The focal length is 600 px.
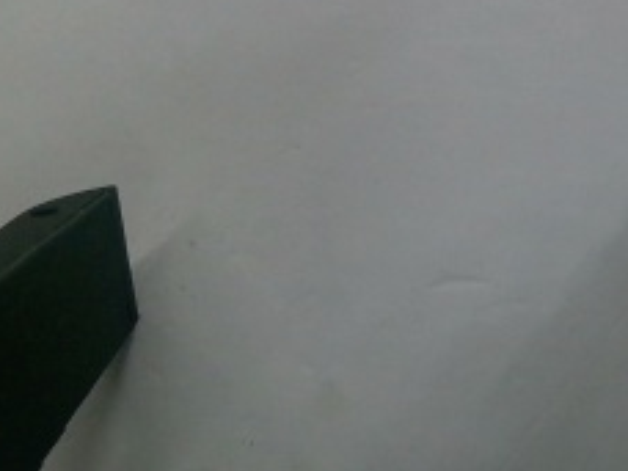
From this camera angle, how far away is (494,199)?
0.344 feet

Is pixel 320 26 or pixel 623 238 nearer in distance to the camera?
pixel 623 238

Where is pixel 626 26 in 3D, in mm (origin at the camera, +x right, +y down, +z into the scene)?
(66, -44, 119)

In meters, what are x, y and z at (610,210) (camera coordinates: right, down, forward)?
(0.053, -0.004, 0.102)

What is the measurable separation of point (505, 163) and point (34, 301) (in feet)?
0.259

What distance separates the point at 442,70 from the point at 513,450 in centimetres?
7.2

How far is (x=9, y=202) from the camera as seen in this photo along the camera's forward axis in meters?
0.112

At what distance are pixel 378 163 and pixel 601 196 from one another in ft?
0.135

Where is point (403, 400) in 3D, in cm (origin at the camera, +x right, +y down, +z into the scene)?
(1.4, 2.6, 9.2)

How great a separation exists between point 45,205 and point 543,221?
7.9 centimetres

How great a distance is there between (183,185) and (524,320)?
6.4cm

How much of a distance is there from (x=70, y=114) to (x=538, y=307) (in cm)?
9.3

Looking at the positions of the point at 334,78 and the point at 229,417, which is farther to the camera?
the point at 334,78

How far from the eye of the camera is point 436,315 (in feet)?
0.318

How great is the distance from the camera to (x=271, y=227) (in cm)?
10.6

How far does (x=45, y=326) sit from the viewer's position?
73 millimetres

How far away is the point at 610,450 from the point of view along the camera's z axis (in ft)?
0.283

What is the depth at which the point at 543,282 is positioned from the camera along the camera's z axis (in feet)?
0.321

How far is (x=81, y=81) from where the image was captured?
4.77 inches

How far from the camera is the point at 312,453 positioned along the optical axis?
0.090 metres
